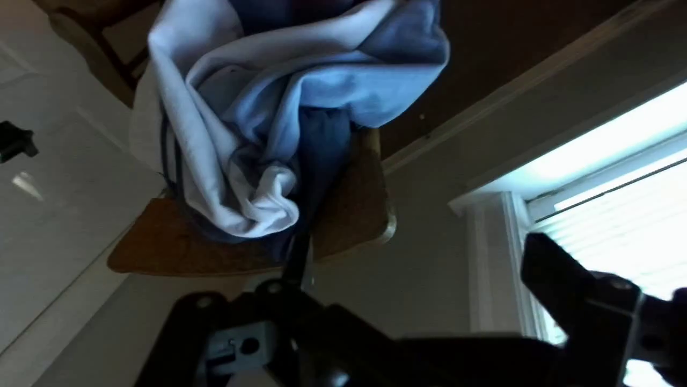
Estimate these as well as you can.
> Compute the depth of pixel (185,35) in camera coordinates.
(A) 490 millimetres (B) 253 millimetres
A
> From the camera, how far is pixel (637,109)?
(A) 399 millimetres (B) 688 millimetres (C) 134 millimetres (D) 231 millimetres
B
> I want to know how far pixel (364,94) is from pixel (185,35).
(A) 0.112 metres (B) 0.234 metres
B
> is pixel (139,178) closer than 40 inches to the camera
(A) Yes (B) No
B
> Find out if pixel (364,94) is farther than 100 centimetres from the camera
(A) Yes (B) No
B
